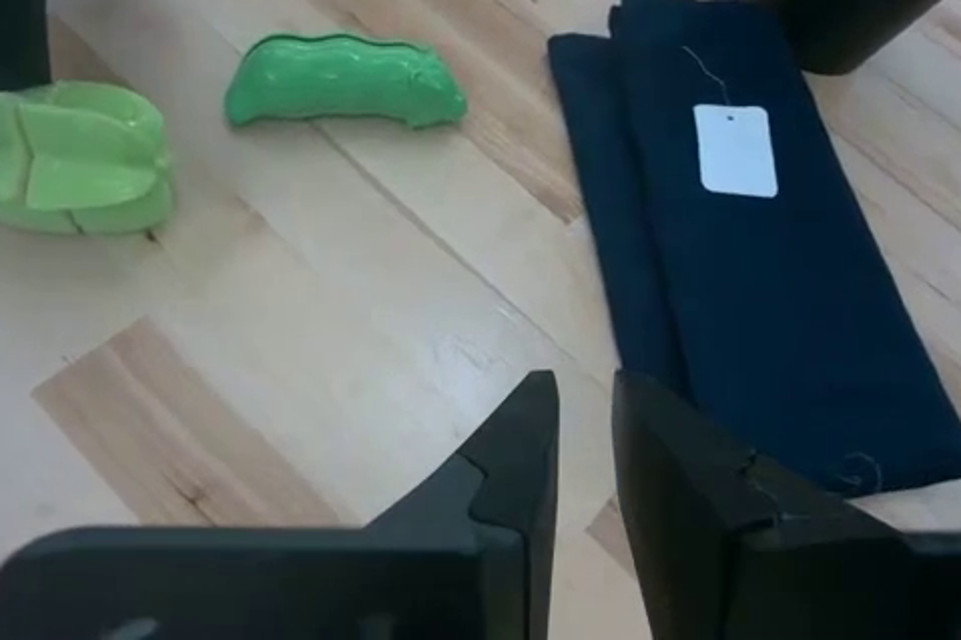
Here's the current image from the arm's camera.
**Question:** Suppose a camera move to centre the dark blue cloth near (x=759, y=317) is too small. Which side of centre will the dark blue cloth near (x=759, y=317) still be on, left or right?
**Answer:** Right

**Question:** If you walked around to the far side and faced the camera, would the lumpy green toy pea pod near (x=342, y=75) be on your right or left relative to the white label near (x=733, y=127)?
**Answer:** Right

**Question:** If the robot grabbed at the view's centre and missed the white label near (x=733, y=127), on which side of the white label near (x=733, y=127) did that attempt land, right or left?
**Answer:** Left

